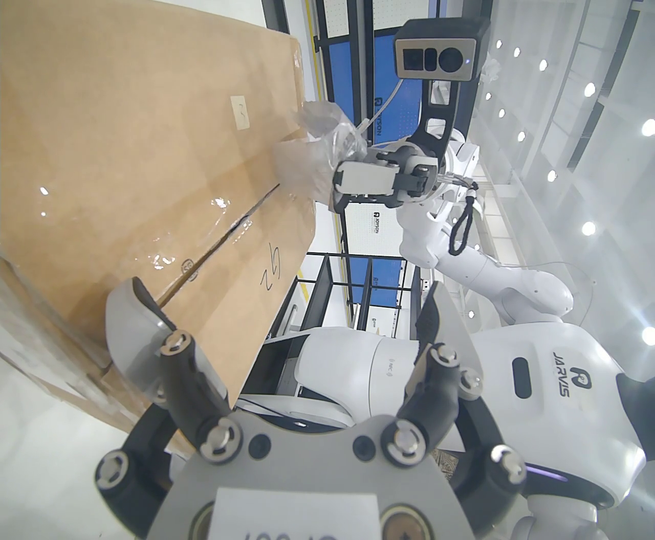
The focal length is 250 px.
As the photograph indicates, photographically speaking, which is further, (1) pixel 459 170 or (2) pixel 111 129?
(1) pixel 459 170

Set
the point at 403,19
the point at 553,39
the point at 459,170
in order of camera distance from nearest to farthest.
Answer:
the point at 459,170 → the point at 403,19 → the point at 553,39

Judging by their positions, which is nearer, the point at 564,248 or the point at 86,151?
the point at 86,151

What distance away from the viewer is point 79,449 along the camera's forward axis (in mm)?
225

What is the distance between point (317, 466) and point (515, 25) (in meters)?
5.83

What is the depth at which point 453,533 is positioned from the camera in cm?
4.3

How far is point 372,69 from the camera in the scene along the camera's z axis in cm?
91.3

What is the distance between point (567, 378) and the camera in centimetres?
34.0

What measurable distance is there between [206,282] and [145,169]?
6.9cm

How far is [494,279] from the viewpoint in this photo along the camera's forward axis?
0.54m

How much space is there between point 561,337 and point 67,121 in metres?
0.62

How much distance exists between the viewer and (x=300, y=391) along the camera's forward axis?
2.016 ft

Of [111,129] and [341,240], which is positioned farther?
[341,240]

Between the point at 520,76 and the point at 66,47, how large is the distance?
5.76m

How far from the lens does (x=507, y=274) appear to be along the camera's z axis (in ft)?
1.76

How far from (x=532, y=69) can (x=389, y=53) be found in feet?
10.23

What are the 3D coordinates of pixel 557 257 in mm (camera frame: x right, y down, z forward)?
(3641, -250, 3446)

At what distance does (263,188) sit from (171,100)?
97 millimetres

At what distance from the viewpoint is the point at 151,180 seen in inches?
4.23

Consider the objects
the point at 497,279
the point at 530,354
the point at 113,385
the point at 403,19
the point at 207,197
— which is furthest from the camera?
the point at 403,19

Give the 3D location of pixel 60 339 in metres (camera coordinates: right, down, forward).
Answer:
(-0.089, 0.023, 0.080)

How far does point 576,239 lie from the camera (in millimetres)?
3215

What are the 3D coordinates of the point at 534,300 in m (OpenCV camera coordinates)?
(0.465, 0.055, 0.491)
